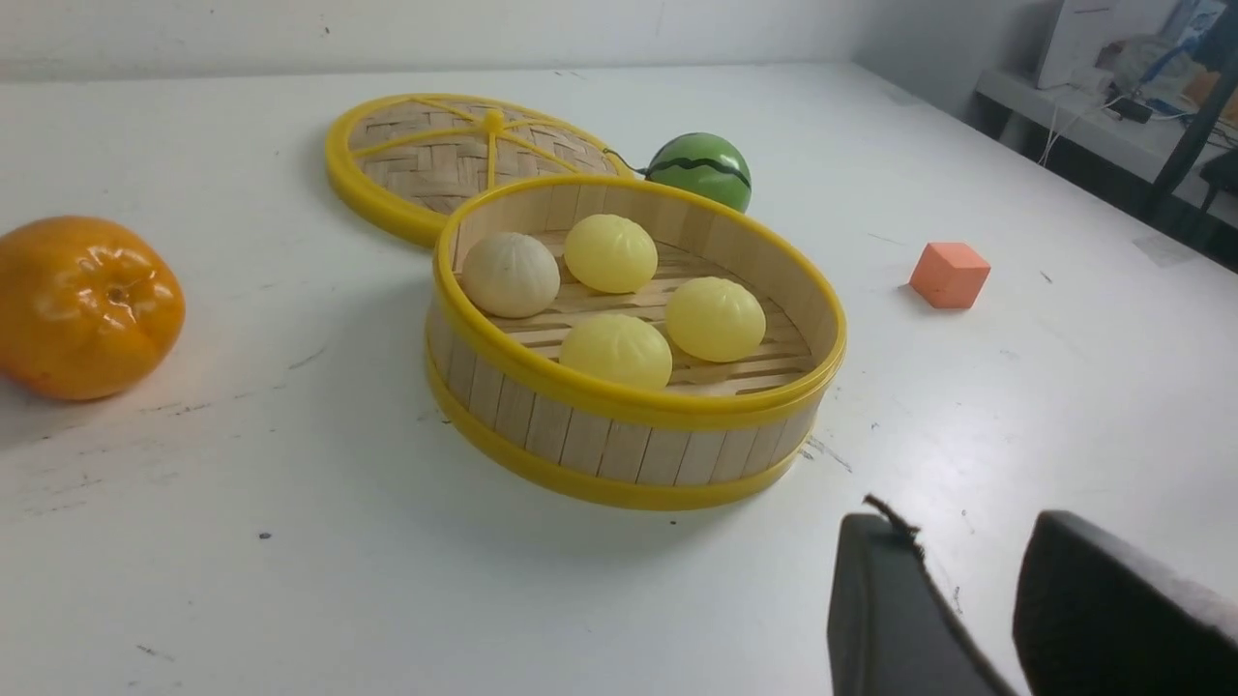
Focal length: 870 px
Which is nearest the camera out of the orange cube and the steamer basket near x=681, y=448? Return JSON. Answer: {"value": "steamer basket"}
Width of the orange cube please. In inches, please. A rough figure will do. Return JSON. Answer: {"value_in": 2}
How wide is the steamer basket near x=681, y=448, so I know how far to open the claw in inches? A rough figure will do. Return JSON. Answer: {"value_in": 7}
